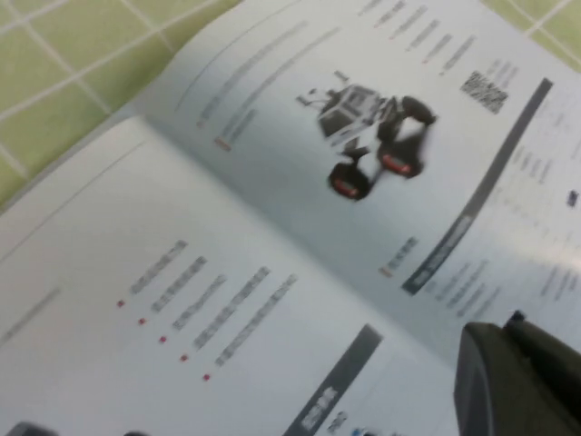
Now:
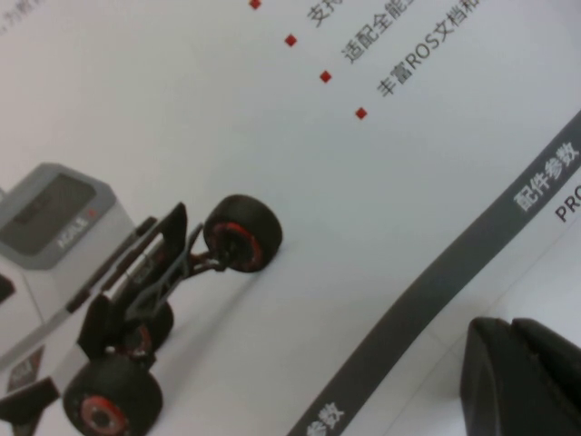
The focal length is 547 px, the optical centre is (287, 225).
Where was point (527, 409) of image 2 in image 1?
on the gripper
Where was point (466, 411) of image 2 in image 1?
on the gripper
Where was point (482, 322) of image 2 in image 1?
on the gripper
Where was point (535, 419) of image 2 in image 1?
on the gripper
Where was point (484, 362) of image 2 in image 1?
on the gripper
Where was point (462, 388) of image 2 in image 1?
on the gripper
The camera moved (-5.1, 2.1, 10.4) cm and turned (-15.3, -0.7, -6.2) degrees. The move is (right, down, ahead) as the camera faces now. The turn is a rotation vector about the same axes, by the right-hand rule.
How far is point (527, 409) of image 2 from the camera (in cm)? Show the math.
In image 1: it moves with the camera, so can't triangulate
Estimated depth ≈ 7.5 cm
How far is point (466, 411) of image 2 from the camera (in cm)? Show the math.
In image 1: it moves with the camera, so can't triangulate
Estimated depth ≈ 11.1 cm
